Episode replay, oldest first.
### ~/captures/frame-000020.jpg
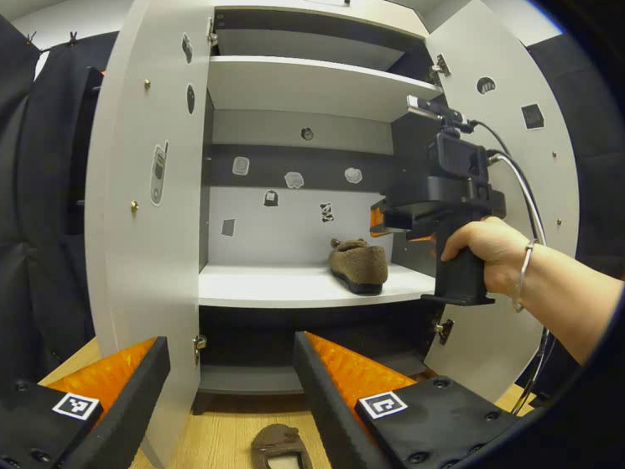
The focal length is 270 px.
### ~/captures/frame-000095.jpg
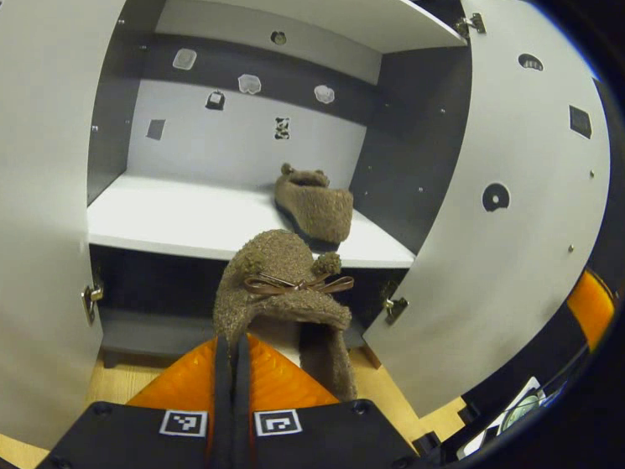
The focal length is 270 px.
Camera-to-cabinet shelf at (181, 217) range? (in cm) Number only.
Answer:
32.2
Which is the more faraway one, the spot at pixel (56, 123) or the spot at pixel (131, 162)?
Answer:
spot at pixel (131, 162)
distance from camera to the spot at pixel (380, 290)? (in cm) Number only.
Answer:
47.7
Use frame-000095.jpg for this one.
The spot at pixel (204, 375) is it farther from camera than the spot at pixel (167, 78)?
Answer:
no
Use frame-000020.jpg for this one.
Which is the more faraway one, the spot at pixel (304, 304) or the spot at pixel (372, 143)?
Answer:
spot at pixel (372, 143)
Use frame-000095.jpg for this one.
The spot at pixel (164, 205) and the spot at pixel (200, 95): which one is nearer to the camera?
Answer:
spot at pixel (164, 205)
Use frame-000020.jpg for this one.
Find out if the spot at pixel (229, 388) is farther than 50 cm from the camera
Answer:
no
